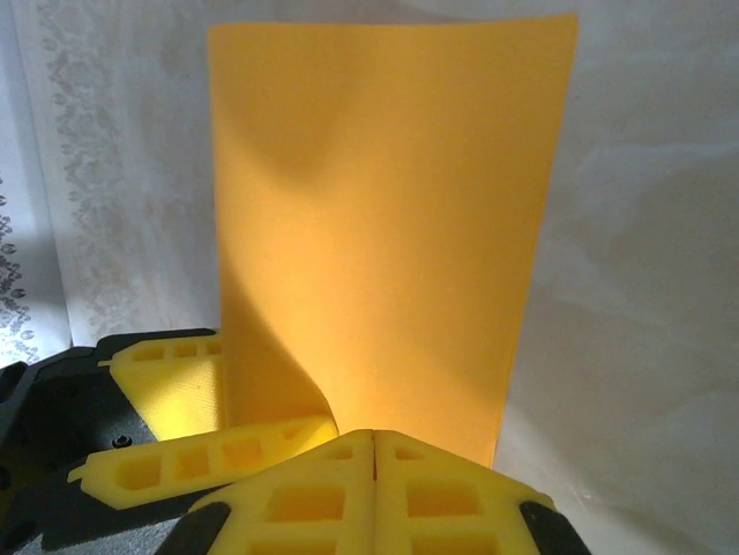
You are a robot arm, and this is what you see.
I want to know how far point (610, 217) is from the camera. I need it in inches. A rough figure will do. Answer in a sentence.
Point (610, 217) is at a depth of 3 in.
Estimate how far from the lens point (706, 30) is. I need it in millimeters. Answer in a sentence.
The distance from the camera to point (706, 30) is 63 mm.
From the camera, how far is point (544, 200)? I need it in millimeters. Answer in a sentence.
From where the picture was taken, point (544, 200) is about 85 mm away.
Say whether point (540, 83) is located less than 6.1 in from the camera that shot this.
Yes
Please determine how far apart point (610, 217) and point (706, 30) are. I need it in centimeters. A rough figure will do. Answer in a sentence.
distance from point (610, 217) to point (706, 30) is roughly 3 cm
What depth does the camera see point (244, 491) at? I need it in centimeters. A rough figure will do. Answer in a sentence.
The camera sees point (244, 491) at a depth of 7 cm.
